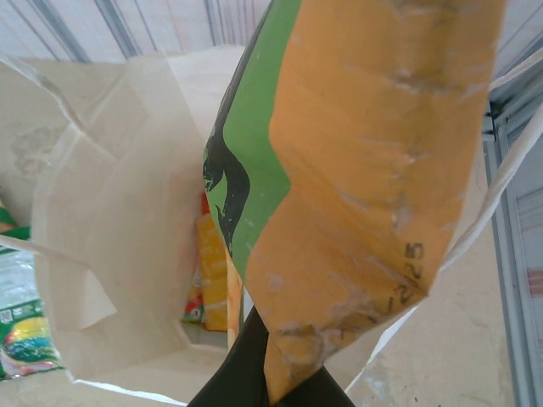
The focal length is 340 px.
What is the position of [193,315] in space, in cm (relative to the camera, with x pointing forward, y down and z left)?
(37.2, 12.8, 8.4)

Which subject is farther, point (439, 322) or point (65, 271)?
point (439, 322)

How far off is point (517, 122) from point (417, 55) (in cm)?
55.0

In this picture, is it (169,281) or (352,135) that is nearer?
(352,135)

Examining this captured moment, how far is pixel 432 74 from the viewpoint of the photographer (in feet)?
0.160

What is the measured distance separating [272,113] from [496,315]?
17.66 inches

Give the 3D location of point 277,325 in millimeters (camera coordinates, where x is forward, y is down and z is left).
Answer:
(69, 25, -2)

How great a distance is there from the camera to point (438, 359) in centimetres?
38.3

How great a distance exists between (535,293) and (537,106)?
0.250 metres

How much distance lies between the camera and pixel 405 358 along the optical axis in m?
0.383

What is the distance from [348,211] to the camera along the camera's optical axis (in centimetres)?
6.3

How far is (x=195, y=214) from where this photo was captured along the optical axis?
0.370 metres

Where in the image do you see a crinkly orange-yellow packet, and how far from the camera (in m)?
(356, 186), 0.061 m

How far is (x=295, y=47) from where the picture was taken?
0.068m

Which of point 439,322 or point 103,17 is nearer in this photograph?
point 439,322

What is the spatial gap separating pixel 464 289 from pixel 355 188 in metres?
0.425

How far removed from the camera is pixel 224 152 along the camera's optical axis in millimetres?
100

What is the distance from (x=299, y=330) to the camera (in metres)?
0.065
